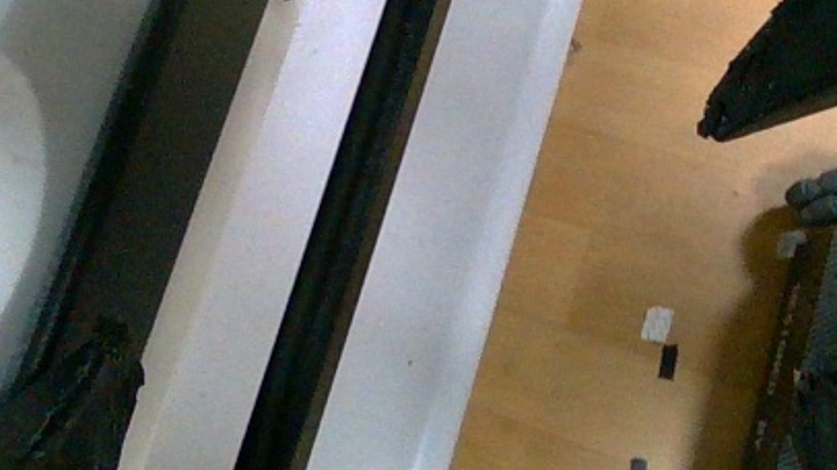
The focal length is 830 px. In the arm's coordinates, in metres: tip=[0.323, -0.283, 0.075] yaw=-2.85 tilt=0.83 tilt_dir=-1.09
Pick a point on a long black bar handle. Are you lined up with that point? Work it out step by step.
Long black bar handle: at (335, 260)
Going straight down, the gripper lands at: (523, 403)
Offset right in the picture ≈ -0.015 m
Offset up in the picture ≈ 0.010 m
Picture right, in the arm's axes = (cos(yaw), sin(yaw)) = (cos(-2.85), sin(-2.85)) = (-0.958, -0.287)
Picture up, in the arm's axes = (-sin(yaw), cos(yaw)) = (0.287, -0.958)
Move = offset right * picture right + offset up * picture up = -0.015 * (-0.958, -0.287) + 0.010 * (0.287, -0.958) = (0.017, -0.005) m
New position = tip + move = (0.323, -0.283) + (0.017, -0.005) = (0.340, -0.288) m
Length of the move = sqrt(0.017^2 + (-0.005)^2) = 0.018 m
Lined up (within 0.02 m)? 0.018 < 0.02, so yes
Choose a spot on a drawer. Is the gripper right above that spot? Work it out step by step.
Drawer: at (448, 176)
Going straight down, the gripper lands at: (523, 403)
Offset right in the picture ≈ -0.015 m
Offset up in the picture ≈ 0.067 m
Picture right, in the arm's axes = (cos(yaw), sin(yaw)) = (cos(-2.85), sin(-2.85)) = (-0.958, -0.287)
Picture up, in the arm's axes = (-sin(yaw), cos(yaw)) = (0.287, -0.958)
Move = offset right * picture right + offset up * picture up = -0.015 * (-0.958, -0.287) + 0.067 * (0.287, -0.958) = (0.034, -0.060) m
New position = tip + move = (0.323, -0.283) + (0.034, -0.060) = (0.357, -0.343) m
Length of the move = sqrt(0.034^2 + (-0.060)^2) = 0.069 m
Lined up (within 0.02 m)? 0.069 >= 0.02, so no
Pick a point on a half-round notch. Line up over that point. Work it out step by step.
Half-round notch: at (7, 155)
Going straight down, the gripper lands at: (523, 403)
Offset right in the picture ≈ -0.046 m
Offset up in the picture ≈ 0.018 m
Picture right, in the arm's axes = (cos(yaw), sin(yaw)) = (cos(-2.85), sin(-2.85)) = (-0.958, -0.287)
Picture up, in the arm's axes = (-sin(yaw), cos(yaw)) = (0.287, -0.958)
Move = offset right * picture right + offset up * picture up = -0.046 * (-0.958, -0.287) + 0.018 * (0.287, -0.958) = (0.049, -0.004) m
New position = tip + move = (0.323, -0.283) + (0.049, -0.004) = (0.372, -0.287) m
Length of the move = sqrt(0.049^2 + (-0.004)^2) = 0.049 m
Lined up to begin with (within 0.02 m)? 0.049 >= 0.02, so no
